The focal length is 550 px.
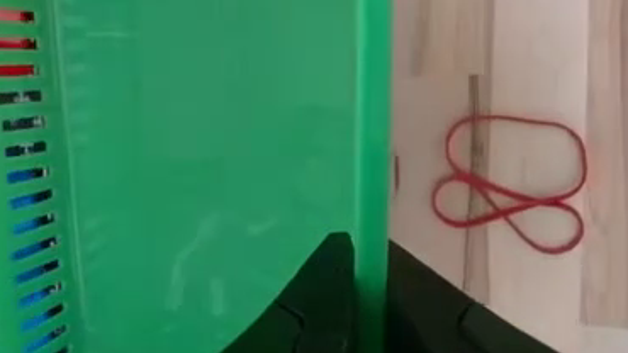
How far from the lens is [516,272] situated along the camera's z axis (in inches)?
10.97

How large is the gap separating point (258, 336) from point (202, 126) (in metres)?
0.124

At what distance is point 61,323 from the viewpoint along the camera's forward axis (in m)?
0.191

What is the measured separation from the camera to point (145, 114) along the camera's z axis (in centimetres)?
18.4

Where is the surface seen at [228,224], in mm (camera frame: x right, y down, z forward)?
(-29, 16, 185)

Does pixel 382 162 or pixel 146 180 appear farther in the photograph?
pixel 146 180

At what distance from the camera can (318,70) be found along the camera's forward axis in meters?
0.172

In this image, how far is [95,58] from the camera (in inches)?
7.22

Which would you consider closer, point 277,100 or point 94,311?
point 277,100

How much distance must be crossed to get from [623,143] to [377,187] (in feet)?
0.718

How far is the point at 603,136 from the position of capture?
257 millimetres

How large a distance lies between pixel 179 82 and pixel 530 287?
20.1 cm

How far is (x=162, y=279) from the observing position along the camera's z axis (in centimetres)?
19.2

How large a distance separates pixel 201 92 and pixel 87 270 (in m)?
0.078

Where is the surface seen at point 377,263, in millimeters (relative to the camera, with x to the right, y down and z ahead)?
(10, 13, 83)

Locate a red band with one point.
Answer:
(506,184)

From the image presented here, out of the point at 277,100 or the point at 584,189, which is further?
the point at 584,189

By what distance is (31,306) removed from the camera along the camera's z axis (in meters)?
0.178
